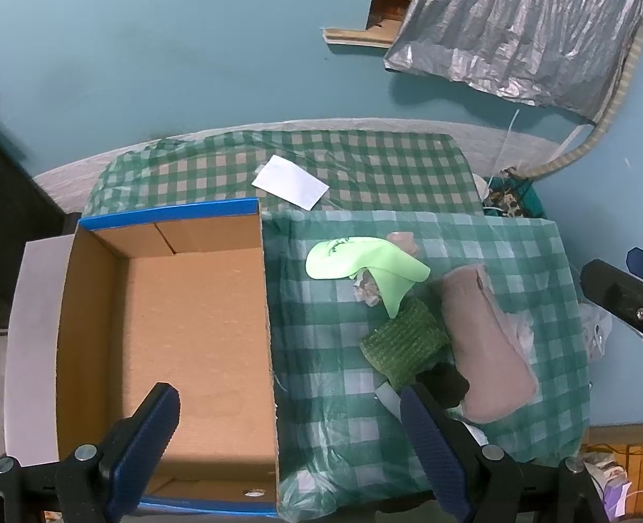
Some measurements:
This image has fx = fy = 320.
Along the camera's viewing axis, the spot at pixel (x=130, y=61) is 576 mm out.
Between the spot at pixel (x=333, y=465) and the spot at pixel (x=502, y=140), the object deeper in the scene is the spot at pixel (x=502, y=140).
The spot at pixel (x=130, y=61) and the spot at pixel (x=333, y=465) sit about 918 mm from each other.
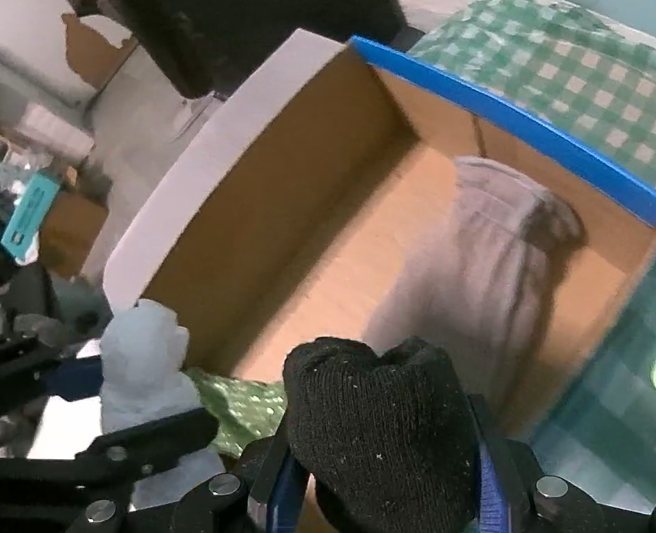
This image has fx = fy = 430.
Along the camera's viewing axis, the spot at pixel (x=417, y=489) is 84 mm out.
Between the spot at pixel (x=619, y=242) and the spot at pixel (x=512, y=101), the object deeper in the scene is the spot at pixel (x=512, y=101).
The spot at pixel (x=541, y=16) and the spot at pixel (x=512, y=101) sit about 218 mm from each other.
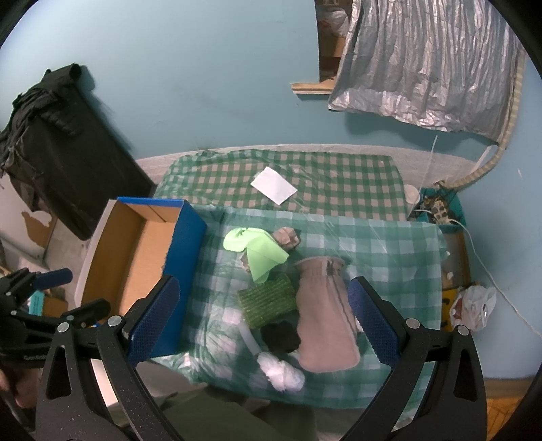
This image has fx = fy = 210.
Along the camera's viewing axis, the spot at pixel (x=97, y=229) is 543 mm out.
Between the spot at pixel (x=294, y=71) and the spot at pixel (x=128, y=336), the object deeper in the scene is the spot at pixel (x=294, y=71).
The spot at pixel (x=284, y=269) and the spot at pixel (x=294, y=71) sit about 660 mm from each other.
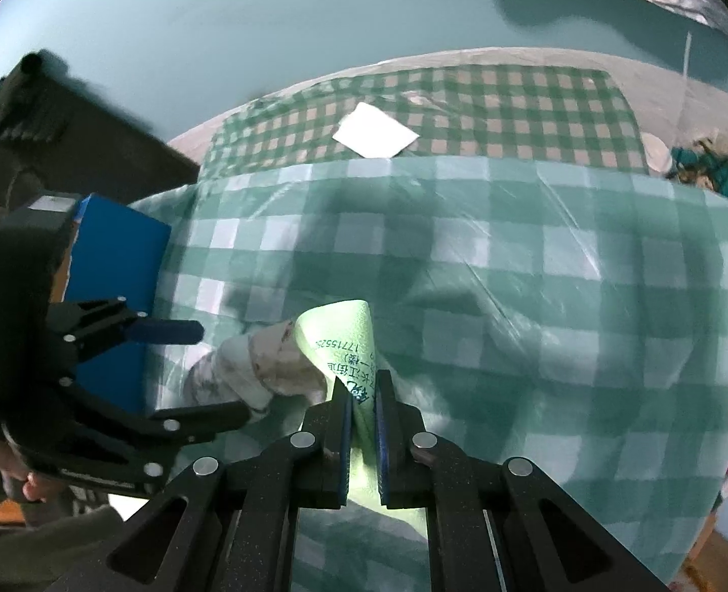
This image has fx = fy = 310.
Along the camera's viewing axis, the spot at pixel (x=184, y=78) is 636 mm out.
Between the spot at pixel (x=549, y=434) and the spot at pixel (x=387, y=126), the object deeper in the scene is the spot at pixel (x=387, y=126).
The spot at pixel (x=596, y=425) and the spot at pixel (x=334, y=86) sit about 840 mm from each other.
